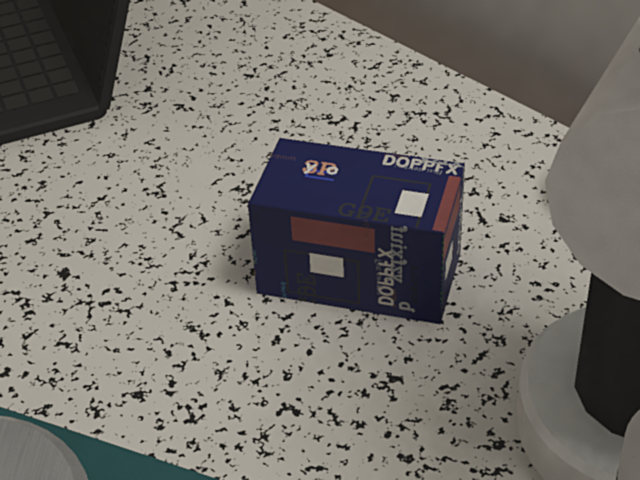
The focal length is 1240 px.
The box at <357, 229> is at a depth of 0.714 meters.
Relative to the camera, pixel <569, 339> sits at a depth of 0.689 meters.
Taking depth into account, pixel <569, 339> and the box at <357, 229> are 0.134 meters apart.
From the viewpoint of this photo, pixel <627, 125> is 0.496 meters away.
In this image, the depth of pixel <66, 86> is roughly 0.927 meters.
